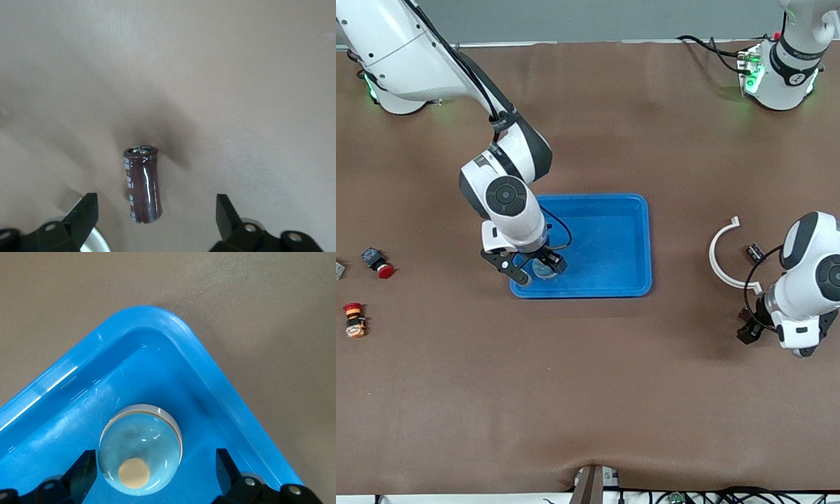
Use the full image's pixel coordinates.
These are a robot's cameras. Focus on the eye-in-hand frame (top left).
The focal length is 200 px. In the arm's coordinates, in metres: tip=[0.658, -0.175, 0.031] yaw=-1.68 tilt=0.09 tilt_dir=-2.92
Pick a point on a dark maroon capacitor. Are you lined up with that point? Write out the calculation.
Dark maroon capacitor: pixel (143, 183)
Going straight down, the gripper lands at: (157, 200)
Error right in the image ≈ -0.011 m
Error up in the image ≈ 0.017 m
Image right, in the arm's axes = (cos(yaw), sin(yaw)) = (cos(-1.68), sin(-1.68)) = (-0.109, -0.994)
Image up, in the arm's axes = (-sin(yaw), cos(yaw)) = (0.994, -0.109)
Move = error right * image right + error up * image up = -0.011 * (-0.109, -0.994) + 0.017 * (0.994, -0.109) = (0.018, 0.009) m
Goal = tip + move = (0.658, -0.175) + (0.018, 0.009) = (0.676, -0.166) m
Distance to move = sqrt(0.018^2 + 0.009^2) = 0.02012 m
Lined up (within 0.02 m)? 0.02012 >= 0.02, so no
